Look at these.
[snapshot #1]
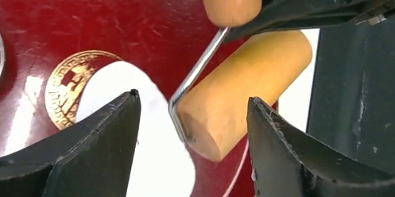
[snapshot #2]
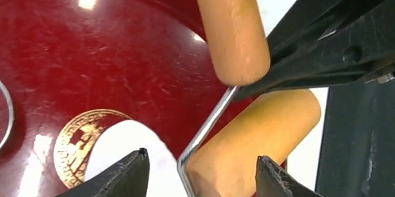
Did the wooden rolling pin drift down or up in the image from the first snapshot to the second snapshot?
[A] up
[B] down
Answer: [B]
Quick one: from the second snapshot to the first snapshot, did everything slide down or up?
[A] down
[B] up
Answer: [B]
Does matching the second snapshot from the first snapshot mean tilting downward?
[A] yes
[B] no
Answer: [B]
